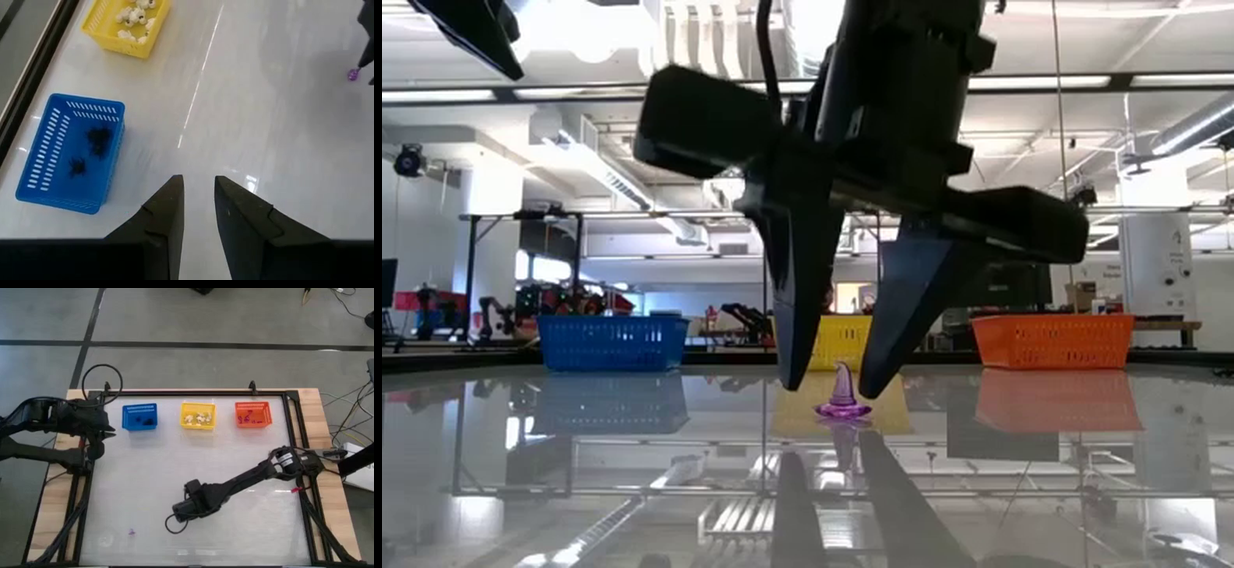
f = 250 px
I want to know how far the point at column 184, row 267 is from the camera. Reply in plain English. The camera sees the point at column 184, row 267 at a depth of 0.335m.
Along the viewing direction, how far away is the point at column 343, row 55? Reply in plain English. The estimated depth of the point at column 343, row 55 from the camera is 0.424m.
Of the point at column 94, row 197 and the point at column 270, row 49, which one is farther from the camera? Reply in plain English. Between the point at column 270, row 49 and the point at column 94, row 197, the greater distance from the camera belongs to the point at column 270, row 49.
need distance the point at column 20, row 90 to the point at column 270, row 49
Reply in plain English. In the real scene, the point at column 20, row 90 and the point at column 270, row 49 are separated by 0.425m, point to point.
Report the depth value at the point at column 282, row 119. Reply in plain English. The distance from the camera to the point at column 282, row 119 is 0.393m.
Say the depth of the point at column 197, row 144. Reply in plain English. From where the picture was taken, the point at column 197, row 144 is about 0.385m away.
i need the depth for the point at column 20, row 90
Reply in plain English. The estimated depth of the point at column 20, row 90 from the camera is 0.407m.
